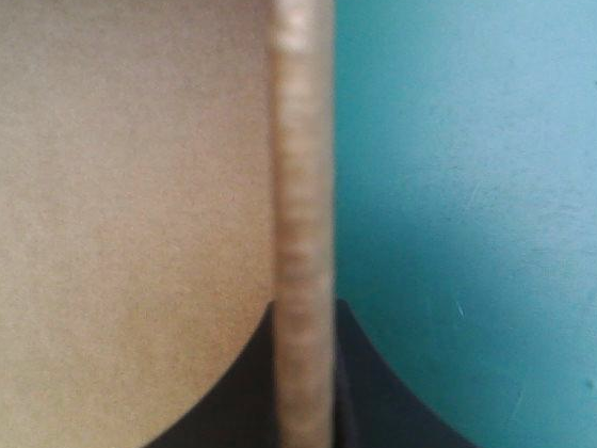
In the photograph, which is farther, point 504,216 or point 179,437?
point 504,216

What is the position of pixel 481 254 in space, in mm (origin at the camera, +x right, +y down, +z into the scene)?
(111, 18, 321)

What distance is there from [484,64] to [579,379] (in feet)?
0.636

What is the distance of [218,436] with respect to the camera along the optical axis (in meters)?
0.070

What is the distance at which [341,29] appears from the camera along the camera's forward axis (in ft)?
1.225

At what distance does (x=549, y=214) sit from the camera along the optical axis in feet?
1.016

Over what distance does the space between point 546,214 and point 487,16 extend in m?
0.133

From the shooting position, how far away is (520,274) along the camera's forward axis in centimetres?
31.2

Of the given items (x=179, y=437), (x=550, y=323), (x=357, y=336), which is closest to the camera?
(x=179, y=437)

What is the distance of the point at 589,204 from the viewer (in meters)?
0.303

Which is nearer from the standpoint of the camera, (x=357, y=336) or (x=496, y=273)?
(x=357, y=336)

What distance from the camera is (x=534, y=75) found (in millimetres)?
321

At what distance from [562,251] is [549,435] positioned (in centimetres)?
10.2

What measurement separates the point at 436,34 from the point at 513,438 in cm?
25.2

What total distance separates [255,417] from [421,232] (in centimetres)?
27.4

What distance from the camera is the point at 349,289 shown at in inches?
13.71

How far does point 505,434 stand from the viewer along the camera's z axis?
0.307 m

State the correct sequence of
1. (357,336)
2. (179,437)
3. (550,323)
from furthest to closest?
1. (550,323)
2. (357,336)
3. (179,437)

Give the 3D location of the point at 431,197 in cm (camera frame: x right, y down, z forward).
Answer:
(8.5, -1.7, 33.6)

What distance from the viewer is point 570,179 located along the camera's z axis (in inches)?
12.09

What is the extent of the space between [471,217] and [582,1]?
14.6 cm

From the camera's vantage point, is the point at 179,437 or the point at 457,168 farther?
the point at 457,168

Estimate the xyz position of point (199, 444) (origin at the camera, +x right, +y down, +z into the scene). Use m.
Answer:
(-0.012, 0.027, 0.068)
